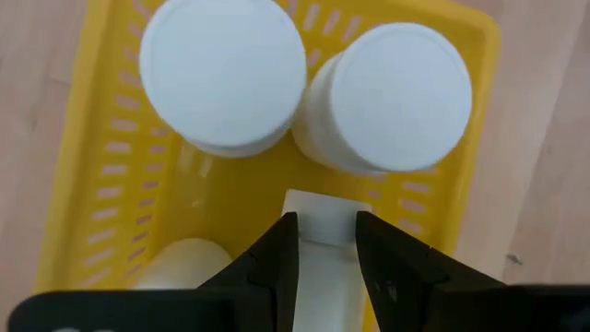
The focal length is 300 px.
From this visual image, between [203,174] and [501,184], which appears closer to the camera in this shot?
[203,174]

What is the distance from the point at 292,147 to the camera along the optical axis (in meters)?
0.134

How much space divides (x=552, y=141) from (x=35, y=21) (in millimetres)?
242

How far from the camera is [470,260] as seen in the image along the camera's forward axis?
153mm

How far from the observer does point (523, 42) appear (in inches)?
5.75

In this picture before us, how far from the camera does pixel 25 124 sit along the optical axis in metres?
0.119

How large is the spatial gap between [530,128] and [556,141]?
1.7 cm

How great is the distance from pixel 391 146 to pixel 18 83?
0.143 metres

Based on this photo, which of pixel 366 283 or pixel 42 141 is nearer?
pixel 366 283

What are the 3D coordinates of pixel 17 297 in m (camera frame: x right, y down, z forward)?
(-0.118, 0.054, 0.125)

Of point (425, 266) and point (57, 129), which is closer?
point (425, 266)

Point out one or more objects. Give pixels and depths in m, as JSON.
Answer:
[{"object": "white pill bottle", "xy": [322, 271], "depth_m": 0.102}]

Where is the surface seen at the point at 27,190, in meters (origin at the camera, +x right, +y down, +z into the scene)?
(-0.111, 0.009, 0.121)

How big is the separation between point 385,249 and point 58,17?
148mm

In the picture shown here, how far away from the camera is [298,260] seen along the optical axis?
9.3cm

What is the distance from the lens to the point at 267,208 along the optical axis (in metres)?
0.136

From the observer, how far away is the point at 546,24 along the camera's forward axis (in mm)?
147

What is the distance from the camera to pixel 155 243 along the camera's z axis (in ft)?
0.420
